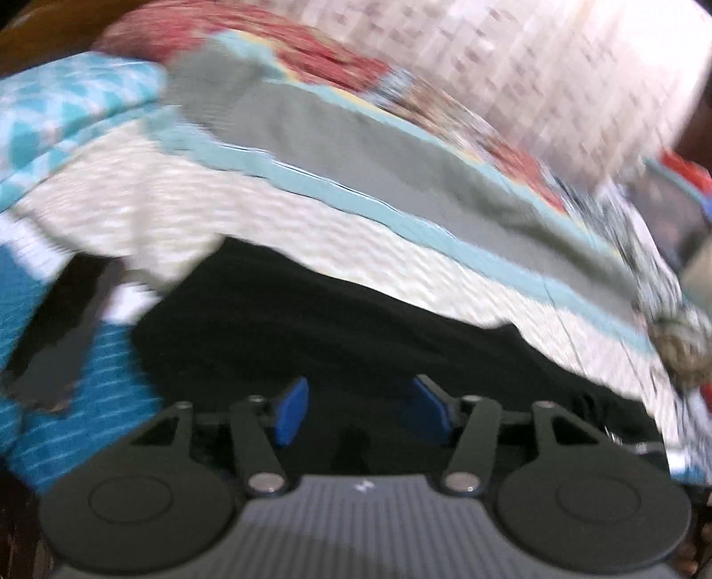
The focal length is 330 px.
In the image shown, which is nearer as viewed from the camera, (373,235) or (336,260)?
(336,260)

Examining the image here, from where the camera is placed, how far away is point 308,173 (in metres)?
0.516

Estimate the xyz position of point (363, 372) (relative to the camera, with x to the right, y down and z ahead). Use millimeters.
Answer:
(0, 54, 256)

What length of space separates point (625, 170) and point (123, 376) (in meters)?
1.855

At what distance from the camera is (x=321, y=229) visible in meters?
0.402

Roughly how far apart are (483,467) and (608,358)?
57.9cm

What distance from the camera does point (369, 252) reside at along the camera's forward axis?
40.5 centimetres

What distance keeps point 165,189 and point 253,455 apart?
400 mm

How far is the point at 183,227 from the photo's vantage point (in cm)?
30.6

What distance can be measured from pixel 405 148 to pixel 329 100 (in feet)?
0.662

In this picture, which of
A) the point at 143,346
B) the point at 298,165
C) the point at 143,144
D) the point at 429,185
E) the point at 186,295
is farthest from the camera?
the point at 429,185

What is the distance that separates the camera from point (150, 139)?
1.357ft

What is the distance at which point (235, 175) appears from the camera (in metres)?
0.439

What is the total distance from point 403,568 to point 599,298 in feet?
2.723

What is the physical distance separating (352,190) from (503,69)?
107.2 centimetres

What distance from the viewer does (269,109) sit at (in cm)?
56.5

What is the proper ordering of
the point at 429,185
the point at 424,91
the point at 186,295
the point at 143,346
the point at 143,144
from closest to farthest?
the point at 143,346 → the point at 186,295 → the point at 143,144 → the point at 429,185 → the point at 424,91

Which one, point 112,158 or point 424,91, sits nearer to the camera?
point 112,158

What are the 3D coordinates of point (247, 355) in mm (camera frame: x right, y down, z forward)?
(-84, 37, 225)

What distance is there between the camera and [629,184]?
1.156 meters

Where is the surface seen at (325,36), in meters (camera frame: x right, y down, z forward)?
(-0.133, -0.920, 0.860)

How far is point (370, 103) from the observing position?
69.4cm

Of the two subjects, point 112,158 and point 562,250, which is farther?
point 562,250
